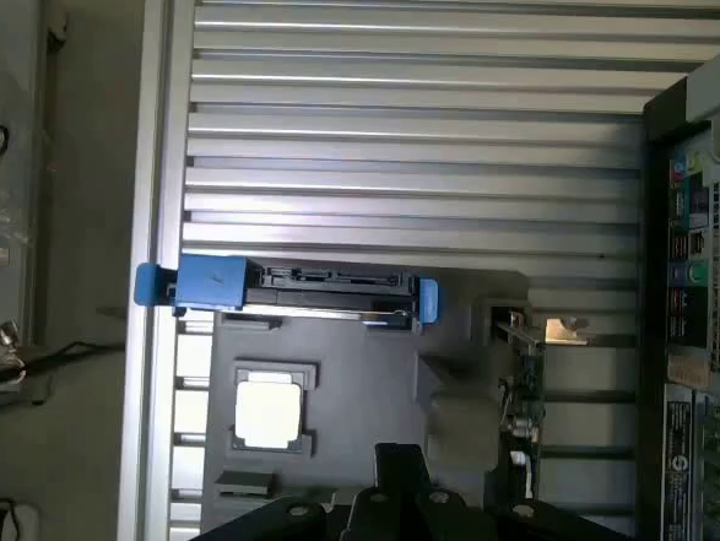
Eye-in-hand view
**Locate the ribbed table with one point.**
x=396, y=96

**I want to know how far point x=23, y=482 is from the camera.**
47.1 inches

